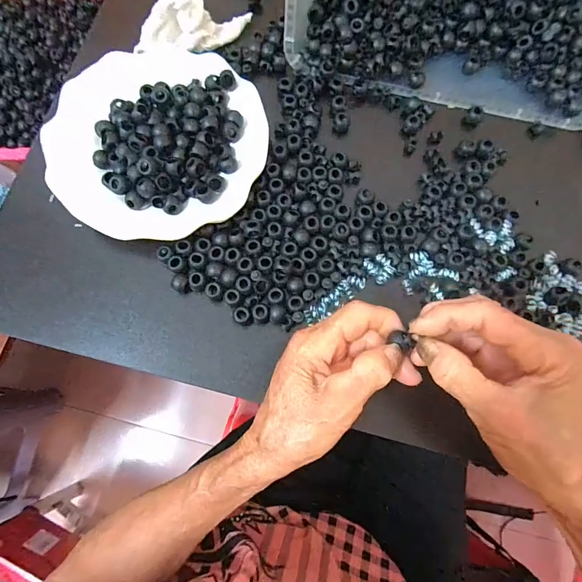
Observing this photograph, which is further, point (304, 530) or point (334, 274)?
point (304, 530)

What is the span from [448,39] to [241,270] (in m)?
0.300

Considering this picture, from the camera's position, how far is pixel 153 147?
0.291 metres

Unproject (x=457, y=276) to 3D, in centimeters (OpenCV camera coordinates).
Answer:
(13.4, -1.2, 29.2)

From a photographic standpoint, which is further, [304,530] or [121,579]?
[304,530]

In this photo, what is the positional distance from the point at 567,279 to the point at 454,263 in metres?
0.093

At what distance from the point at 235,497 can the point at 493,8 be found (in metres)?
0.469

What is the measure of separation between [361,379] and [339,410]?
0.022 m

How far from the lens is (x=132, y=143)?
0.950 feet

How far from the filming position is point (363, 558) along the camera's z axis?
34.7cm

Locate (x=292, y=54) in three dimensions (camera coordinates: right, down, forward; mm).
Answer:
(1, -220, 336)

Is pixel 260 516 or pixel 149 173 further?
pixel 260 516

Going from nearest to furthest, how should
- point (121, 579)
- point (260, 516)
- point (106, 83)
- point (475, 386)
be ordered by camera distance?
point (475, 386) < point (121, 579) < point (106, 83) < point (260, 516)

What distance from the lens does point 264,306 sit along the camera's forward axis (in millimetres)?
281

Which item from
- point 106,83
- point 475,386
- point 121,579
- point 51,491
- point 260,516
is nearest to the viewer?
point 475,386

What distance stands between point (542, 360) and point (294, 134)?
0.831 ft

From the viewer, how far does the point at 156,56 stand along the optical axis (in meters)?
0.333

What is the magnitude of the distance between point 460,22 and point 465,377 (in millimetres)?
337

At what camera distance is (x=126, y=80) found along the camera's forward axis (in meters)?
0.324

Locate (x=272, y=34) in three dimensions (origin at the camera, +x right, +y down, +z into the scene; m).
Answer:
(-0.018, -0.246, 0.347)

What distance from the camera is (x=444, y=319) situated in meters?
0.210

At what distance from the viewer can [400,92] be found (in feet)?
1.117

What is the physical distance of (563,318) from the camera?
285mm
